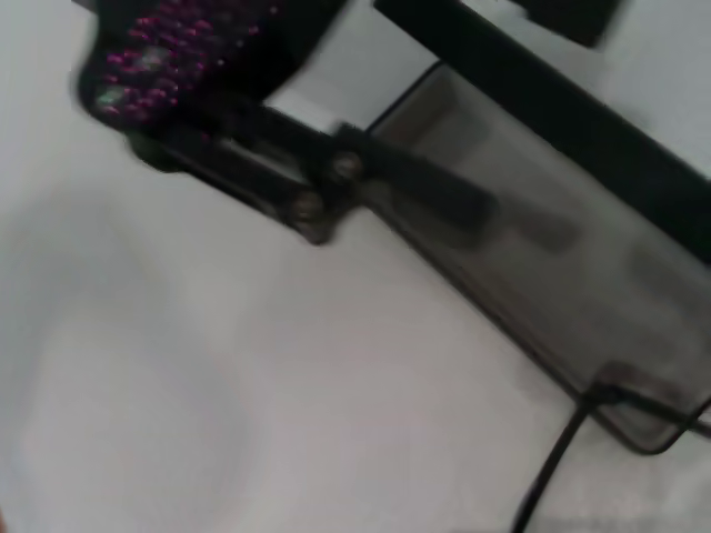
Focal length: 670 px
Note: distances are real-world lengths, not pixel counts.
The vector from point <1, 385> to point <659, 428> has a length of 281 millimeters.
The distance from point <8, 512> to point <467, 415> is 204 millimeters.
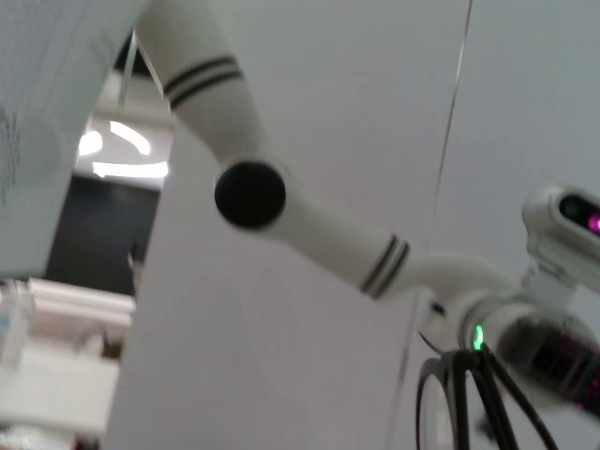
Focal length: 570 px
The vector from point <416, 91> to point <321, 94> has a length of 135 millimeters.
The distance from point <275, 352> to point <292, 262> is 124 millimeters.
